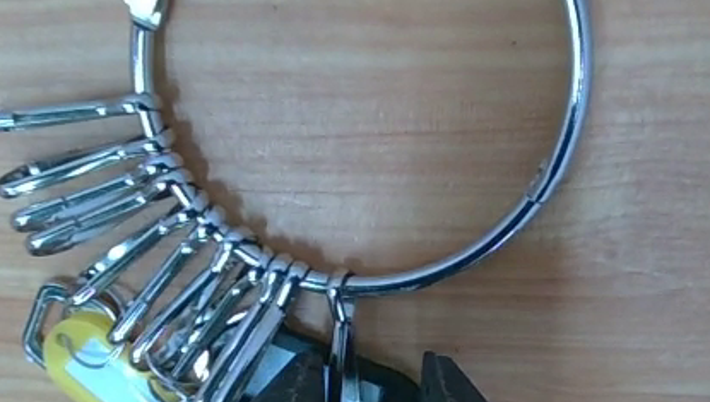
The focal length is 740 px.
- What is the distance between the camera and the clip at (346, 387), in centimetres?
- ~15.0 centimetres
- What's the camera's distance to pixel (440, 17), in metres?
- ~0.131 metres
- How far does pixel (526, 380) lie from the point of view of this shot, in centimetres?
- ~14.5 centimetres
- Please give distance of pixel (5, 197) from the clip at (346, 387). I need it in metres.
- ~0.079 metres
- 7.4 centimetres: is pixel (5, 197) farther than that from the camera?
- Yes
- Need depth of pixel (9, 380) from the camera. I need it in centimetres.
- ~17.2 centimetres
